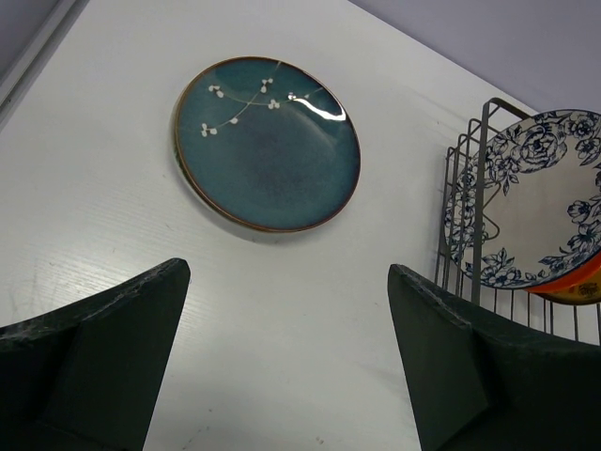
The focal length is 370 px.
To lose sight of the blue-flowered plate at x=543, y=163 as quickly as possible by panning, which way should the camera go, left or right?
Left
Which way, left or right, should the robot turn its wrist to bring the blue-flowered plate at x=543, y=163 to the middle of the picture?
Right
